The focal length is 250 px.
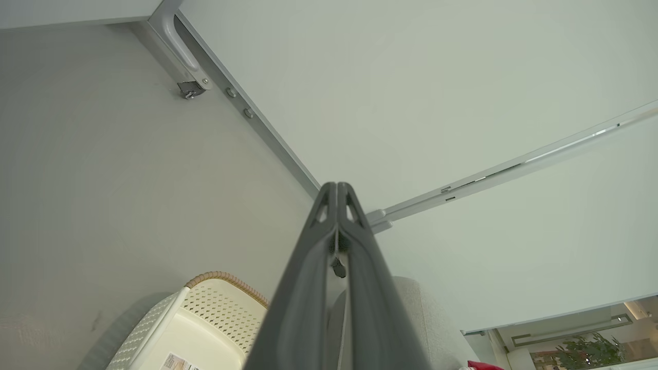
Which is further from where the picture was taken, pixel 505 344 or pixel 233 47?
pixel 505 344

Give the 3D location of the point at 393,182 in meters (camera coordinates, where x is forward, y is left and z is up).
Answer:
(0.922, -0.231, -0.017)

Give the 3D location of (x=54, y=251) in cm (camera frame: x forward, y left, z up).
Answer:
(36.1, 42.4, -11.3)

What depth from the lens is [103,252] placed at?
414mm

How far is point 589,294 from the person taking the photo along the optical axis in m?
1.10

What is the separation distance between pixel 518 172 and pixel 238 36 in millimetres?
976

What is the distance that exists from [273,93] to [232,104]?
164mm

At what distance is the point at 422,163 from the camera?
861 millimetres

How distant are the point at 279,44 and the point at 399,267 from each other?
103.7cm

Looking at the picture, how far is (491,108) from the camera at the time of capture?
72.8 centimetres

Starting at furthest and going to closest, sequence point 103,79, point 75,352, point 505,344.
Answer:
point 505,344 → point 103,79 → point 75,352

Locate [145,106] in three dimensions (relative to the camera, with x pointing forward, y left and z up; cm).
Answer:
(58.0, 43.7, 16.9)

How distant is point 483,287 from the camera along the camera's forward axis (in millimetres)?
1170

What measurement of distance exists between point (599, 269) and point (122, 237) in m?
1.65

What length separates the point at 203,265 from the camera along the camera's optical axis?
55.0cm

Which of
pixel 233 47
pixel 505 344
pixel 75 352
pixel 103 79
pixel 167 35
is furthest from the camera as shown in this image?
pixel 505 344

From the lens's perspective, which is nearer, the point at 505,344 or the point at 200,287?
the point at 200,287

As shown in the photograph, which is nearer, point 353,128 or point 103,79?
point 103,79

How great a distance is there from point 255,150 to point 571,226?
3.910 feet

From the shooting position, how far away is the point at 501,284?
1.15m

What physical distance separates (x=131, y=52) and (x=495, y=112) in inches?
39.05

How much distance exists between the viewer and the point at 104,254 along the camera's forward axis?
1.356 feet

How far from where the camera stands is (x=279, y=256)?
29.67 inches
